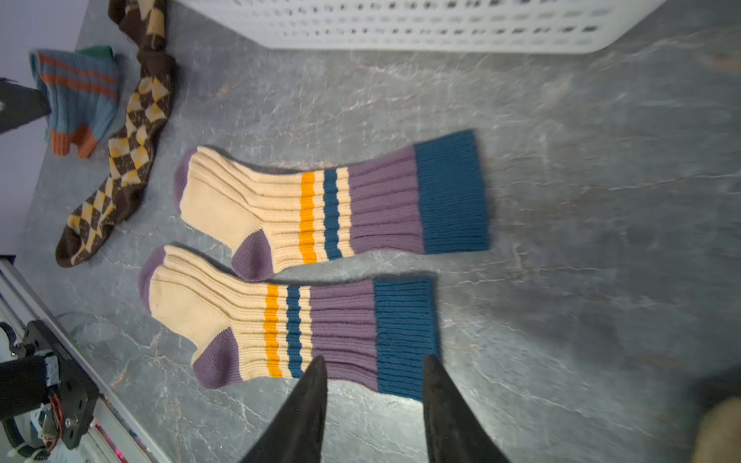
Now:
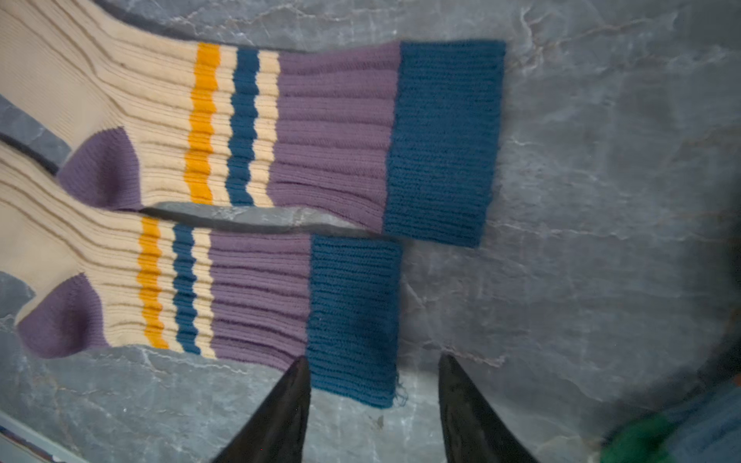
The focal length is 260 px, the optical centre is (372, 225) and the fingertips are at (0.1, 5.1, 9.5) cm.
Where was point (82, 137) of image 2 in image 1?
[239, 240]
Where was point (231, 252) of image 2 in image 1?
[323, 299]
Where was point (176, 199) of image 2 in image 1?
[295, 264]
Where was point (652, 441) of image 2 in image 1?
out of view
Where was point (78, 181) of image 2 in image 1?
[241, 264]
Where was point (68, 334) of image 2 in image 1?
[219, 370]
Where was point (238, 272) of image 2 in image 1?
[328, 312]
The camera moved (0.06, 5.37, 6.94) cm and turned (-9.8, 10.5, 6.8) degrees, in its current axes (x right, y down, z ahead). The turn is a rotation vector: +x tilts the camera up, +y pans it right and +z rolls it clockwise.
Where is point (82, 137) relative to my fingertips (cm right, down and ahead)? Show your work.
In image 1: (239, 240)
Lens distortion: small, but non-square pixels can throw off triangulation
Estimated depth ~ 13.8 cm
Right of the camera ~ -15.5 cm
Down from the camera ~ -4.4 cm
Offset = (right, down, depth) - fingertips = (-15.5, -4.4, 13.8) - (0.1, 5.1, 9.5) = (-15.6, -9.5, 4.3) cm
Between the fingers? no
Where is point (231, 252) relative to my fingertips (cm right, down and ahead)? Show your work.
In image 1: (323, 299)
Lens distortion: small, but non-square pixels can throw off triangulation
Estimated depth ~ 13.1 cm
Right of the camera = (x - centre x) * depth / focal length = (231 - 372) * 13.1 / 260 = -7.1 cm
Down from the camera = (y - centre y) * depth / focal length = (252 - 225) * 13.1 / 260 = 1.4 cm
Offset = (right, down, depth) - fingertips = (-7.1, 1.4, 13.1) - (0.1, 5.1, 9.5) = (-7.2, -3.7, 3.6) cm
Between the fingers? no
